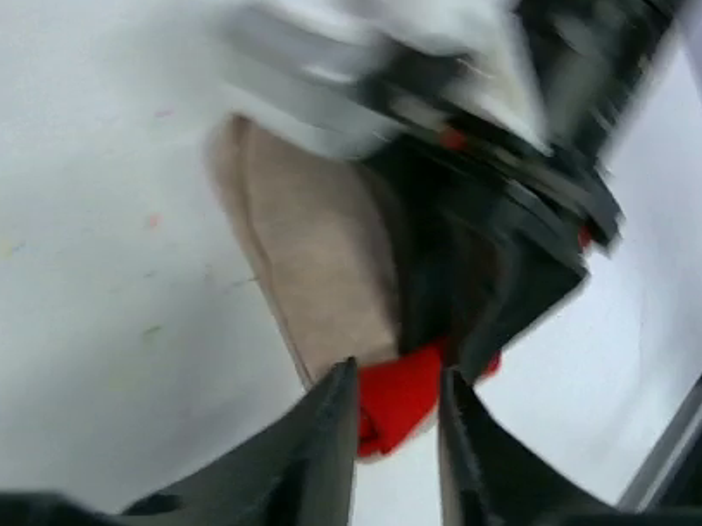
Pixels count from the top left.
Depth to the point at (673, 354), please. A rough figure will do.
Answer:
The depth is 44 cm.
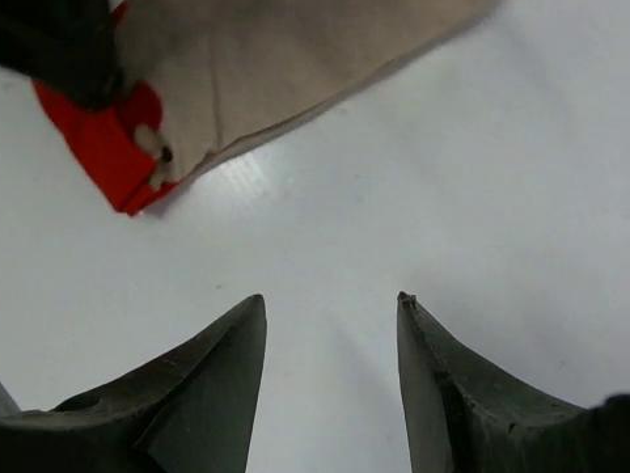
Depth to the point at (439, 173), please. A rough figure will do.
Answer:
The depth is 22 cm.
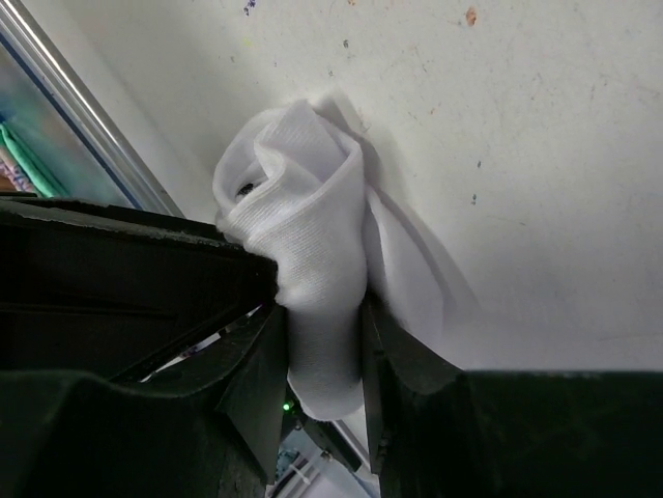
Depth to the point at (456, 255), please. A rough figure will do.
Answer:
The depth is 11 cm.
